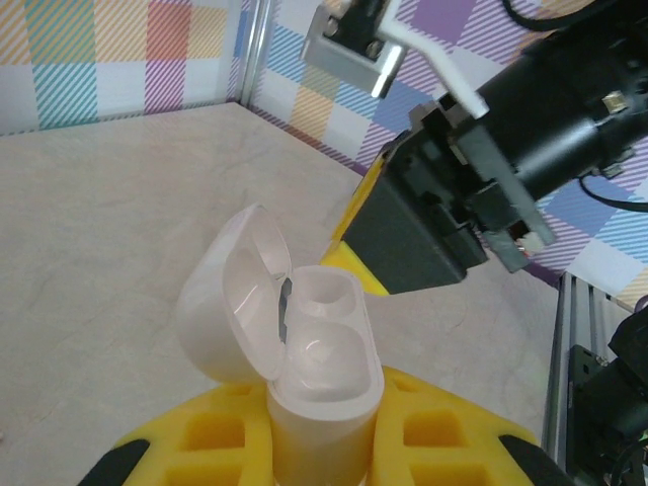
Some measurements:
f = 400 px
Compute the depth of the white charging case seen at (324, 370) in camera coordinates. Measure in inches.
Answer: Somewhere near 2.9 in.
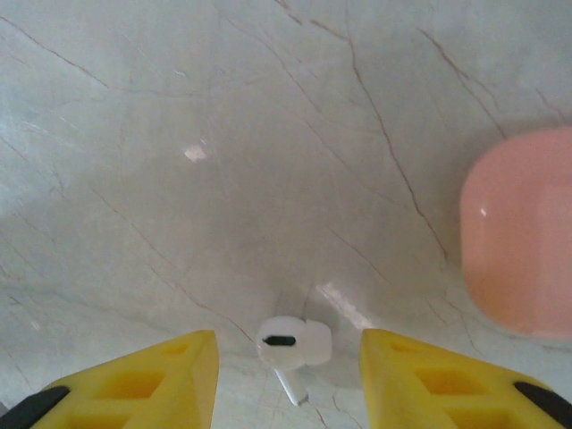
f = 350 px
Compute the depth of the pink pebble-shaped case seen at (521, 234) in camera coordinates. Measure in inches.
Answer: Somewhere near 2.6 in.
